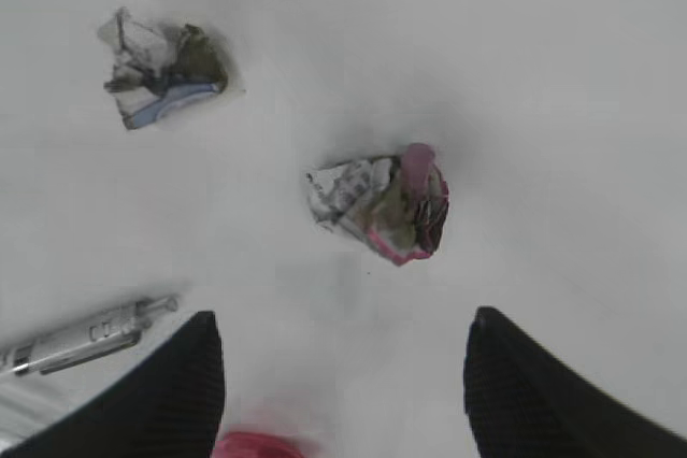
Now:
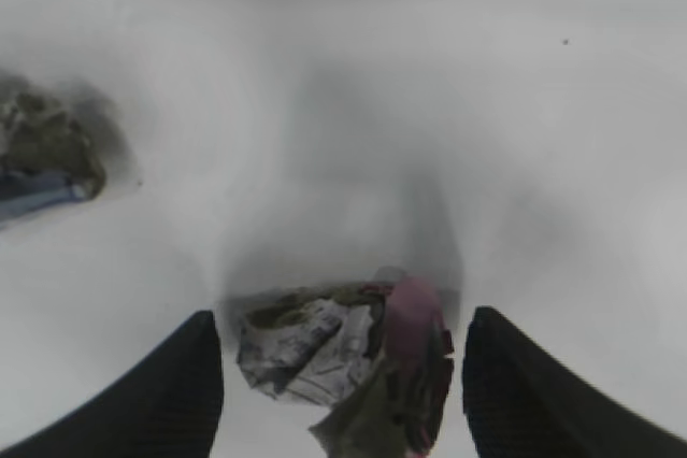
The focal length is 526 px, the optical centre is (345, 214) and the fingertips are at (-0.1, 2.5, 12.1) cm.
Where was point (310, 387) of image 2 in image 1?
[354, 226]
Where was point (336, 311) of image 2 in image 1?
[369, 168]
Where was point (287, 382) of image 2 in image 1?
[338, 218]
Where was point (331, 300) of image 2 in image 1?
[366, 160]
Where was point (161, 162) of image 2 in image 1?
[258, 74]
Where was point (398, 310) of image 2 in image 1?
[408, 160]
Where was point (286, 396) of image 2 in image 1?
[338, 228]
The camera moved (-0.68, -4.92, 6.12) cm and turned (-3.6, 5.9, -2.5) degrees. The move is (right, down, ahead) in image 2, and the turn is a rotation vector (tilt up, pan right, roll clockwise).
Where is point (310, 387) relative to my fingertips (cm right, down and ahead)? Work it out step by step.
Match in image 1: (354, 226)
Lens distortion: small
With the camera's turn undone = (354, 226) rotated by (3.6, -5.9, 2.5) degrees = (300, 192)
Shift in y = 192 - 387 = -195 px
Pixels from centre = 192 - 214 = -22 px
Depth = (focal length * move down - pixels from centre * move ahead) / shift = (526 * (-4.92) - (-22) * 6.12) / (-195) = (-2587.92 - (-134.64)) / (-195) = -2453.28 / (-195) = 12.6 cm
Right of the camera = (x - centre x) * depth / focal length = (310 - 345) * 12.6 / 526 = -0.8 cm
Down from the camera = (y - centre y) * depth / focal length = (387 - 214) * 12.6 / 526 = 4.1 cm
From the fingertips = (right, down, depth) - fingertips = (-0.8, 4.1, 12.6) - (-0.1, 2.5, 12.1) = (-0.7, 1.6, 0.5) cm
Between the fingers? maybe
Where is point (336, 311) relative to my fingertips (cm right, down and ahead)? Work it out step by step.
Match in image 1: (369, 168)
Lens distortion: small
With the camera's turn undone = (369, 168) rotated by (3.6, -5.9, 2.5) degrees = (317, 134)
Shift in y = 134 - 311 = -177 px
Pixels from centre = 134 - 214 = -80 px
Depth = (focal length * move down - pixels from centre * move ahead) / shift = (526 * (-4.92) - (-80) * 6.12) / (-177) = (-2587.92 - (-489.6)) / (-177) = -2098.32 / (-177) = 11.9 cm
Right of the camera = (x - centre x) * depth / focal length = (336 - 345) * 11.9 / 526 = -0.2 cm
Down from the camera = (y - centre y) * depth / focal length = (311 - 214) * 11.9 / 526 = 2.2 cm
From the fingertips = (right, down, depth) - fingertips = (-0.2, 2.2, 11.9) - (-0.1, 2.5, 12.1) = (-0.1, -0.3, -0.2) cm
Between the fingers? yes
